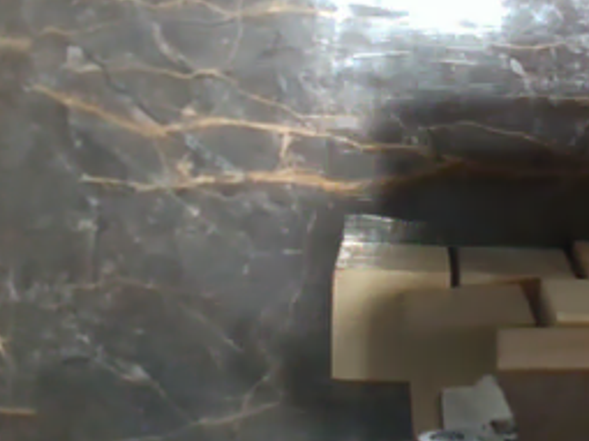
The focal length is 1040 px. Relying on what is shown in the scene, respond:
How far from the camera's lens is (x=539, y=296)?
9.94 inches

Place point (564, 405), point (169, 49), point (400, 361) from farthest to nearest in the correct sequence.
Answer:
point (169, 49)
point (400, 361)
point (564, 405)

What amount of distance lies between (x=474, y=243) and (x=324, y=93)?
59mm

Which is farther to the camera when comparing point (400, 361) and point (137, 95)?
point (137, 95)

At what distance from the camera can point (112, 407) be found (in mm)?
313

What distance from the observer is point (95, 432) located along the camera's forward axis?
315 mm

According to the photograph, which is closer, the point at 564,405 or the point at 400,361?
the point at 564,405

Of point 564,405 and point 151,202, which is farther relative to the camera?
point 151,202

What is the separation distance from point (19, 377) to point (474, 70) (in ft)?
0.517

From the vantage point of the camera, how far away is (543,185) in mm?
282

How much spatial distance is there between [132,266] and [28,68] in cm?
6.2

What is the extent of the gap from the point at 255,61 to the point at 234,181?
0.111ft

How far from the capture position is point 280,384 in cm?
30.5

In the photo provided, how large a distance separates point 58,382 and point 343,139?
0.109 m

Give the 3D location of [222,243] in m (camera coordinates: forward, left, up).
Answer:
(0.298, 0.020, -0.006)

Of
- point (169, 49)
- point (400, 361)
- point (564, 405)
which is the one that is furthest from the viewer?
point (169, 49)

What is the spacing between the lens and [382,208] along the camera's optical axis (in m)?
0.289

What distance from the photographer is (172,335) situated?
306 mm

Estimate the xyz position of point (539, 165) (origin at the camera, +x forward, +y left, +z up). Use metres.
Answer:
(0.281, -0.067, 0.015)

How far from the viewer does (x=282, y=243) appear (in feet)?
0.969

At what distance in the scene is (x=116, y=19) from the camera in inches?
11.33

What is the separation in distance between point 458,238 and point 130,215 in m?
0.092

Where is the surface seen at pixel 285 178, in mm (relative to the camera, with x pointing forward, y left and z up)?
(291, 3, 12)
